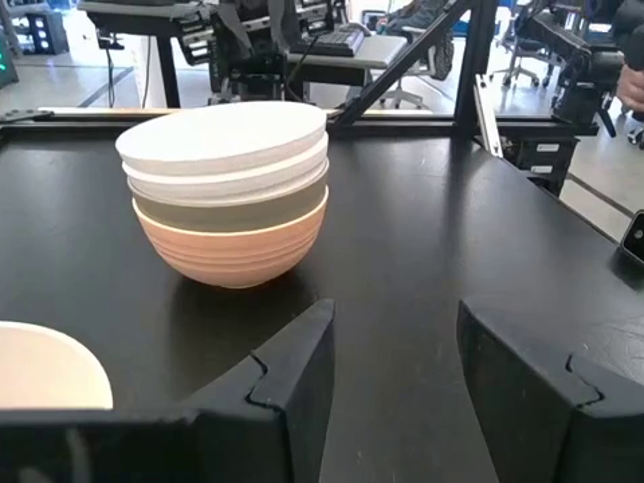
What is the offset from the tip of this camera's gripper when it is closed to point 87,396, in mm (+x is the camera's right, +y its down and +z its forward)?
(-129, 53, 104)

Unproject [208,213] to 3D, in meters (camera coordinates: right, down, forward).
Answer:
(-0.075, -0.018, 0.298)

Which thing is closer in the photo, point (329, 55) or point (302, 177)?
point (302, 177)

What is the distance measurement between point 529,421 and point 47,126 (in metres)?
0.810

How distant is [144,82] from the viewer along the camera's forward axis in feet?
5.460

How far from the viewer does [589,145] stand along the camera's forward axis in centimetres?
361.4

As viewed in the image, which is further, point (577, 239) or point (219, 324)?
point (577, 239)

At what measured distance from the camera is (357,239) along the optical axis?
0.447 metres

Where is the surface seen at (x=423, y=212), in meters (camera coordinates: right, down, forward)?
(0.120, -0.034, 0.504)

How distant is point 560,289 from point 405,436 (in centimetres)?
22.0

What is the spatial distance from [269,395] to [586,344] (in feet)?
1.099

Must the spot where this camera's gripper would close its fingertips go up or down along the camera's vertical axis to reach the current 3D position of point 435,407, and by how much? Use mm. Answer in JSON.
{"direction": "down", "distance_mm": 86}

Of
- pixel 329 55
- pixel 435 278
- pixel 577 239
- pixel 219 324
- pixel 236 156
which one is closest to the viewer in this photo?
pixel 236 156

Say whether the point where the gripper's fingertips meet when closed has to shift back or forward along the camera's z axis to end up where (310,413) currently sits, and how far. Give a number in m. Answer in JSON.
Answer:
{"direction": "back", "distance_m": 0.033}

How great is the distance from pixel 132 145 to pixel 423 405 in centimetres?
26.1

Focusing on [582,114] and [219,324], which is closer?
[219,324]

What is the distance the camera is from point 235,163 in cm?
28.3

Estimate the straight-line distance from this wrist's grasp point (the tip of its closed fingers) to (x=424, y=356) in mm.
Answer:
217

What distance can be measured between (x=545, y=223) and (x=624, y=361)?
8.58 inches

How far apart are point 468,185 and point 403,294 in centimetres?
27.1

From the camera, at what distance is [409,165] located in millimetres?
635

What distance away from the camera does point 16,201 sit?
51.0 centimetres

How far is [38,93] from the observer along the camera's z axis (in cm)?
424.8

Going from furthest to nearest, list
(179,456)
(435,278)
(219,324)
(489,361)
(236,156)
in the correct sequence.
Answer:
1. (435,278)
2. (219,324)
3. (236,156)
4. (489,361)
5. (179,456)

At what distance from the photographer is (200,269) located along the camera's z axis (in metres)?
0.324

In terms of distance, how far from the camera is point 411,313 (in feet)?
1.141

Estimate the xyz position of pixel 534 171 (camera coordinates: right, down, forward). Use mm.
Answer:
(430, -143, 843)
